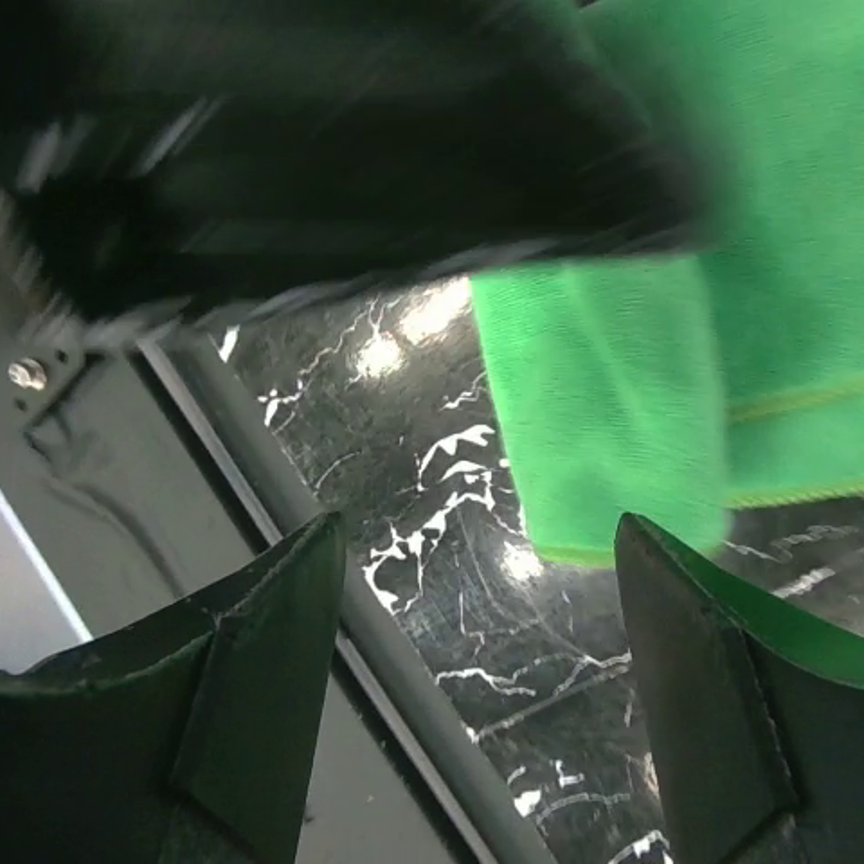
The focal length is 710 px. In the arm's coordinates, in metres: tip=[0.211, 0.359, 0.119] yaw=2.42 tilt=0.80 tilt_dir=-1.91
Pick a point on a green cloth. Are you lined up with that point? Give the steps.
Green cloth: pixel (857, 342)
Going straight down, the gripper lands at: (565, 471)
Offset right in the image: about 0.082 m
Offset up in the image: about 0.039 m
Image right, in the arm's axes = (cos(yaw), sin(yaw)) = (cos(2.42), sin(2.42)) = (-0.751, 0.661)
Image up, in the arm's axes = (-sin(yaw), cos(yaw)) = (-0.661, -0.751)
Move = offset right * image right + offset up * image up = 0.082 * (-0.751, 0.661) + 0.039 * (-0.661, -0.751) = (-0.087, 0.025) m
Target = tip + move = (0.211, 0.359) + (-0.087, 0.025) = (0.124, 0.384) m
Distance to move = sqrt((-0.087)^2 + 0.025^2) = 0.091 m
Lined up (within 0.02 m)? 0.091 >= 0.02, so no
